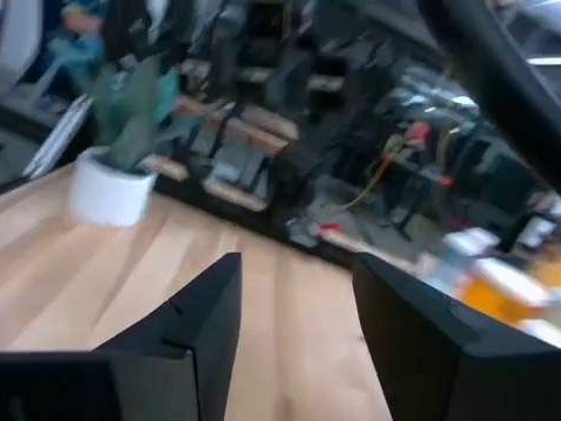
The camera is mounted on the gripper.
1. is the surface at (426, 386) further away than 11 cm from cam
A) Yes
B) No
B
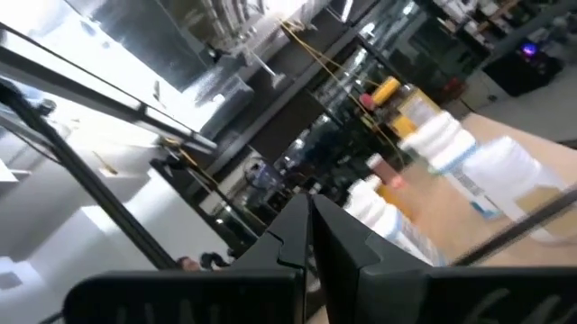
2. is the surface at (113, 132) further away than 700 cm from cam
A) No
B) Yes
A
